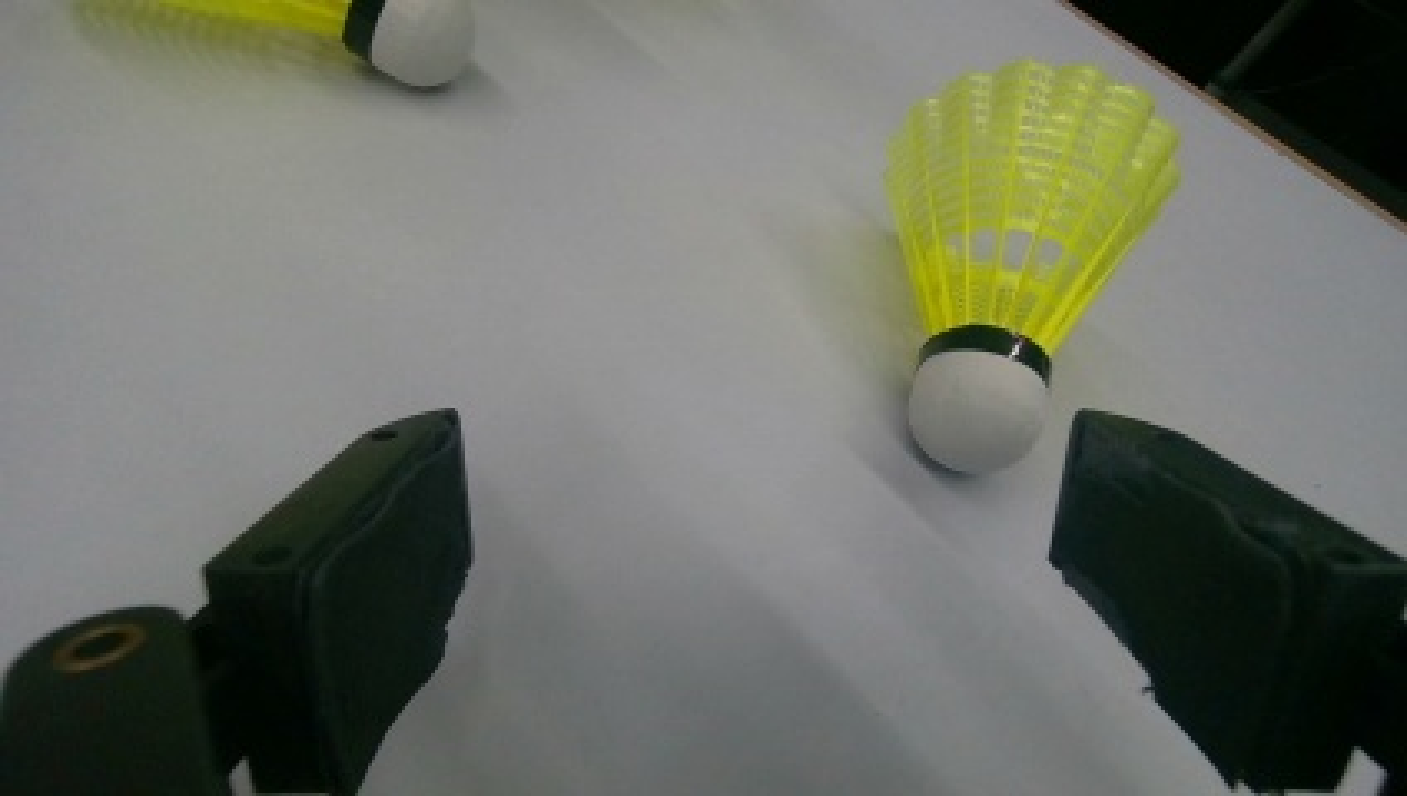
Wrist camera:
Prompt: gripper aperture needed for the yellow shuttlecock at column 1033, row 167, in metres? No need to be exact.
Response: I'd estimate 0.05 m.

